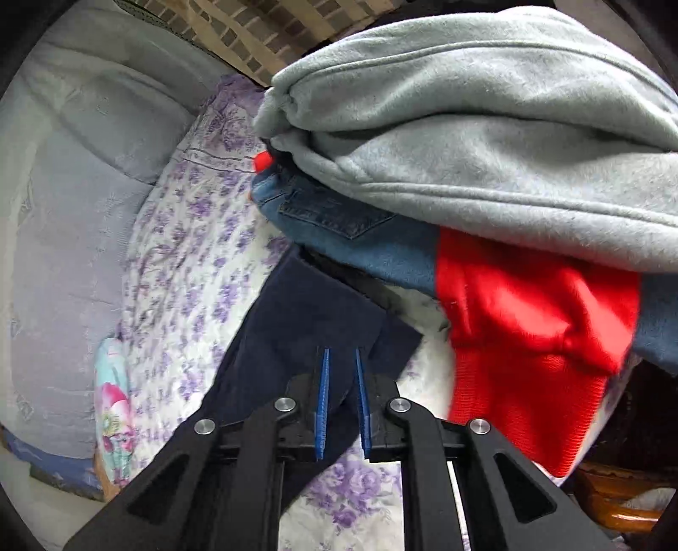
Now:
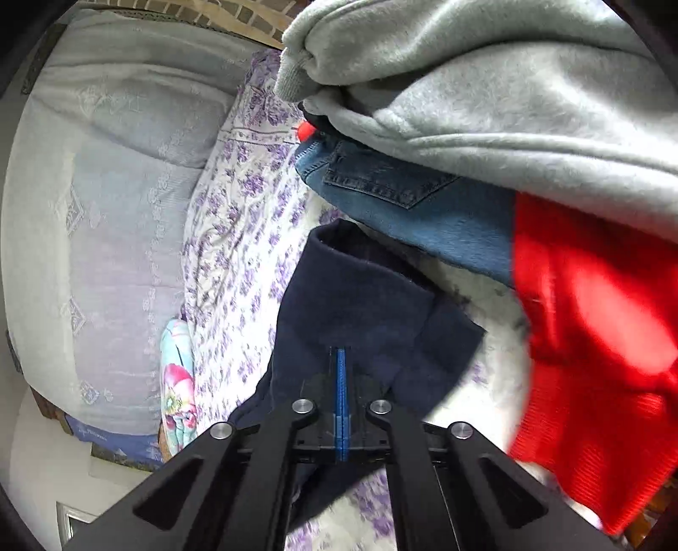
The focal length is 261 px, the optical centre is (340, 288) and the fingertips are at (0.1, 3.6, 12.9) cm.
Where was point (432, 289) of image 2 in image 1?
[376, 303]
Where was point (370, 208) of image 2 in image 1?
[319, 237]
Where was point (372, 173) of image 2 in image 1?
[322, 207]
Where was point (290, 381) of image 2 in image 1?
[249, 390]
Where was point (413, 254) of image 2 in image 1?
[351, 275]
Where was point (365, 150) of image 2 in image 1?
[318, 187]
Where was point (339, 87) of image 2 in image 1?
[309, 132]
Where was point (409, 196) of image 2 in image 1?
[354, 228]
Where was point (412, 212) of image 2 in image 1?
[355, 241]
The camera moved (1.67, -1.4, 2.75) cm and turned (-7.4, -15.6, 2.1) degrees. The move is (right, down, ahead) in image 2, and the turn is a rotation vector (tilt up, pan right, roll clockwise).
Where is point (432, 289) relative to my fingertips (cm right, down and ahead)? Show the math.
In image 1: (376, 303)
Lens distortion: small
Corrected for the turn = (376, 303) rotated by (7.4, 15.6, -2.1) degrees = (453, 266)
Shift in y = 266 − 289 = -23 px
Pixels from centre = 266 − 288 = -22 px
Depth = (focal length × move down − pixels from centre × move ahead) / shift = (261 × (-1.4) − (-22) × 2.75) / (-23) = (-365.4 − (-60.5)) / (-23) = -304.9 / (-23) = 13.3 cm
Right of the camera ≈ 4.8 cm
Down from the camera ≈ 0.1 cm
Offset = (right, down, depth) − fingertips = (4.8, 0.1, 13.3) − (0.1, 3.6, 12.9) = (4.7, -3.5, 0.4) cm
If I closed now, would that point be between the fingertips? no
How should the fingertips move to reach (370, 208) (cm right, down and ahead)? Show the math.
In image 1: (319, 237)
Lens distortion: small
Corrected for the turn = (319, 237) rotated by (7.4, 15.6, -2.1) degrees = (389, 199)
Shift in x = 389 − 370 = 19 px
Pixels from centre = 389 − 340 = 49 px
Depth = (focal length × move right − pixels from centre × move ahead) / shift = (261 × 1.67 − 49 × 2.75) / 19 = (435.87 − 134.75) / 19 = 301.12 / 19 = 15.8 cm
Right of the camera ≈ 1.9 cm
Down from the camera ≈ -5.0 cm
Offset = (right, down, depth) − fingertips = (1.9, -5.0, 15.8) − (0.1, 3.6, 12.9) = (1.8, -8.6, 2.9) cm
If I closed now, would that point be between the fingertips? no
